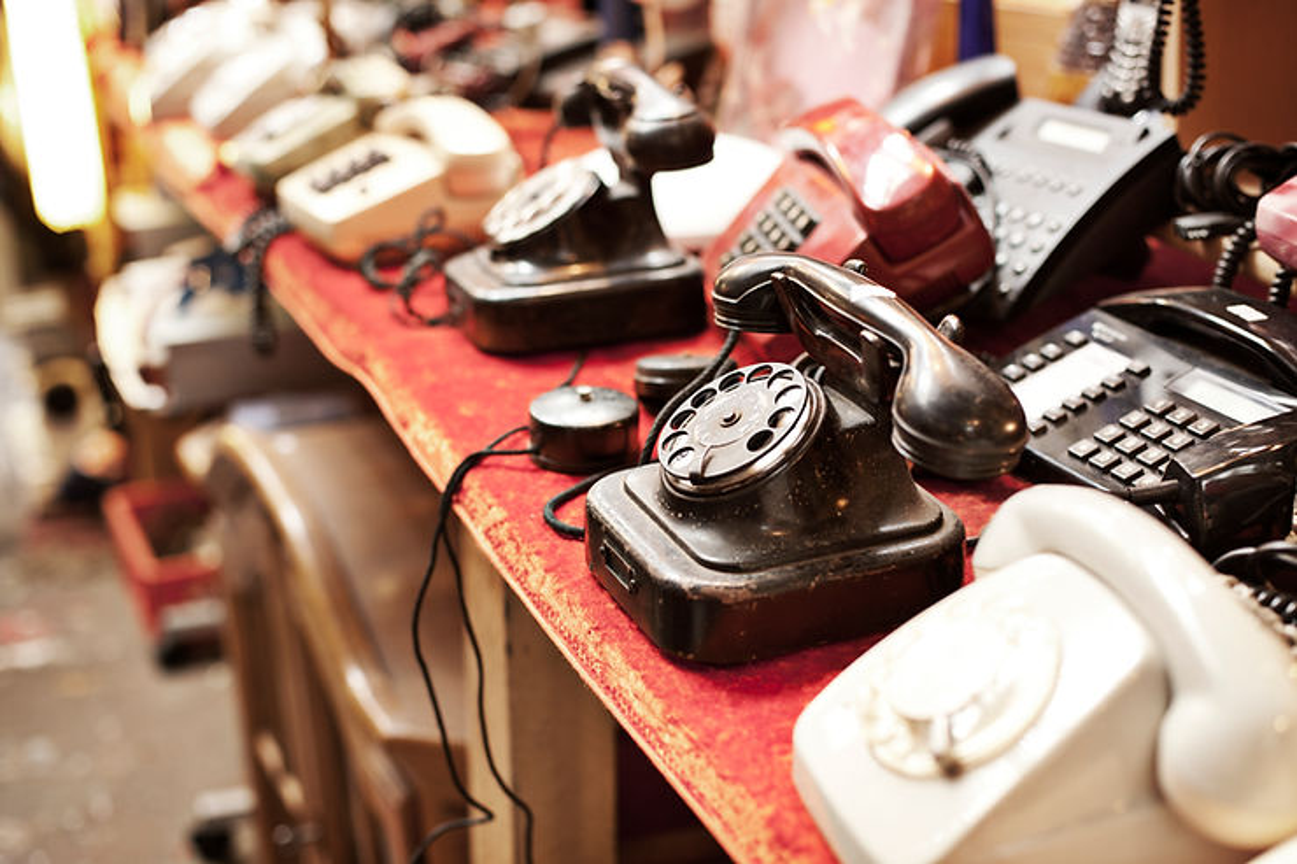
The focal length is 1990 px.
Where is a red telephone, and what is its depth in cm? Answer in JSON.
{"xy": [864, 207], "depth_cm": 132.6}
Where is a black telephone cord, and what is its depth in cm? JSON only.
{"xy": [477, 661], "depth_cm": 135.7}
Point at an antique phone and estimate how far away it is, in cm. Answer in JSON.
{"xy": [803, 474], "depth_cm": 108.0}
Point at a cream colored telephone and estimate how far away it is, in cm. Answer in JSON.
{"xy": [403, 177], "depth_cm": 171.8}
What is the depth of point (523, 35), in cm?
235.9
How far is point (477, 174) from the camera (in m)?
1.716
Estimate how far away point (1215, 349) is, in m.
1.240
